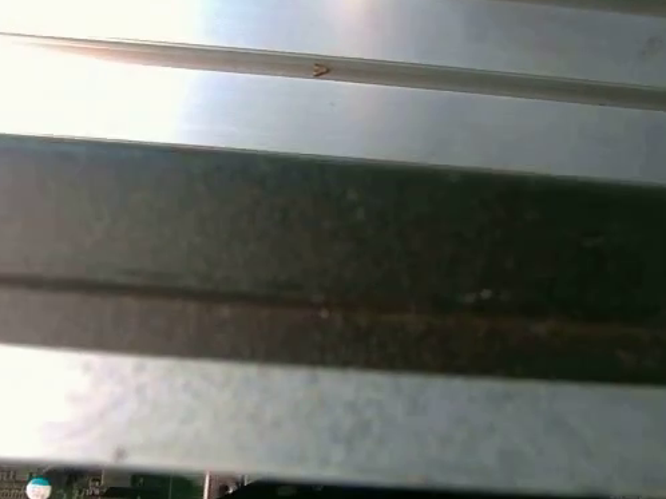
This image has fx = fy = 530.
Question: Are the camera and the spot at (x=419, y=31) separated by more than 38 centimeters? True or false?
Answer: False.

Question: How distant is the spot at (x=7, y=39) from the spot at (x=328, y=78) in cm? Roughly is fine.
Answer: Around 13 centimeters, point to point.

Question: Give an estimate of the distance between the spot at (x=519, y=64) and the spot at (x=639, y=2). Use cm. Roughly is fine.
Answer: 6 centimeters or so.

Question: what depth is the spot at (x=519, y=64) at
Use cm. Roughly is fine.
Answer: About 21 centimeters.

